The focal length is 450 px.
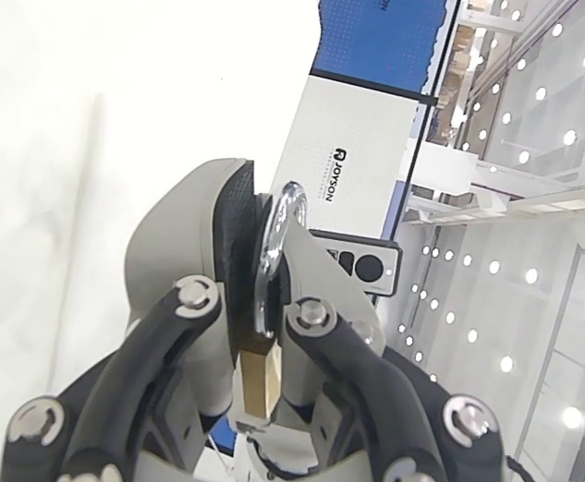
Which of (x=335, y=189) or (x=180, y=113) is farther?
(x=335, y=189)

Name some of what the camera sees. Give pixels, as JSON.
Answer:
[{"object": "silver steel shackle", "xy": [270, 259]}]

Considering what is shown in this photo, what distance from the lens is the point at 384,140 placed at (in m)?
3.159

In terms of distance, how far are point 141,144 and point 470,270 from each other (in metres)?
7.187

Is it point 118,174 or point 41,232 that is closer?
point 41,232

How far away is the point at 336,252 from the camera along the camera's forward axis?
0.295 metres

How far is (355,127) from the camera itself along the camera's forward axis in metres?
3.184

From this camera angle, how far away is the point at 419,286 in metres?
7.655

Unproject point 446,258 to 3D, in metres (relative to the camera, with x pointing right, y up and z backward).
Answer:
(2.527, -0.272, -7.445)

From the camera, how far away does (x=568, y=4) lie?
5.697 m

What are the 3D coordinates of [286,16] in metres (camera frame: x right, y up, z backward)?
(-0.006, 0.264, -0.499)

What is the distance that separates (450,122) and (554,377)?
3.857 m

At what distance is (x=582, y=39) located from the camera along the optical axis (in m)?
5.371

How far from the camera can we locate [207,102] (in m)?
0.362

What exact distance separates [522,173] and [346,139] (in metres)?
3.655

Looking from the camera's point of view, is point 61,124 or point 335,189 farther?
point 335,189

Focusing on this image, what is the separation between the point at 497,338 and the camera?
6.068 meters

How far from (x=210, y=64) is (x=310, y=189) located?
2887 mm
